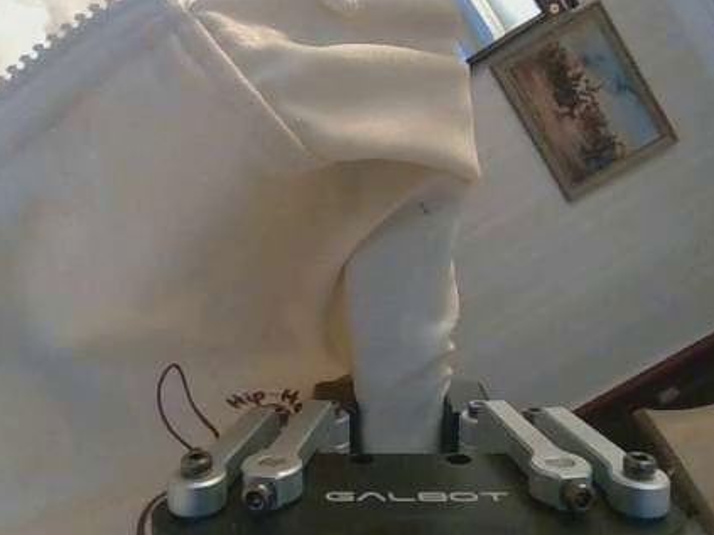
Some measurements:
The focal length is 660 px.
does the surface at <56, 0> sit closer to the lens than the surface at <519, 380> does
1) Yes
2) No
1

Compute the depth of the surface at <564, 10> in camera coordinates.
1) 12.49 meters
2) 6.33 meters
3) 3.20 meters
3

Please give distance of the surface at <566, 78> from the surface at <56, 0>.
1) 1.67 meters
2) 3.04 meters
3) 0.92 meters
2

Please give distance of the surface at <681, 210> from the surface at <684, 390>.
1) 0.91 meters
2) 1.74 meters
1

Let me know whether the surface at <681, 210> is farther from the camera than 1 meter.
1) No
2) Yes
2

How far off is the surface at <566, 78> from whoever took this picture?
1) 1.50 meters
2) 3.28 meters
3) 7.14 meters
2

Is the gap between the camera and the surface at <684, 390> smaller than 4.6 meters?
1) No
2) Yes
2

